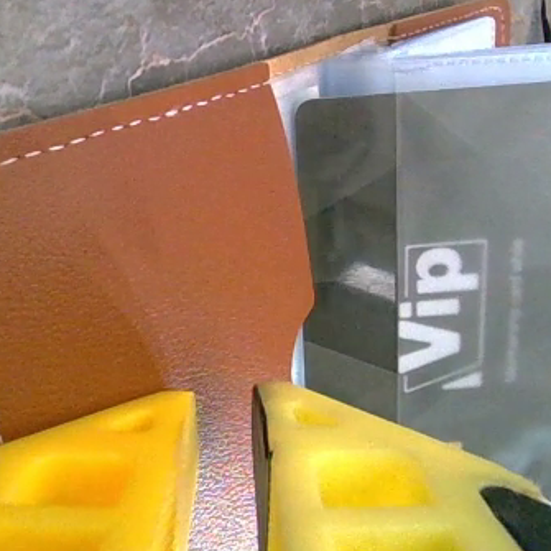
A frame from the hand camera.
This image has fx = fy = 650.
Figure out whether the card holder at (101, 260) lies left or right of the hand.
left
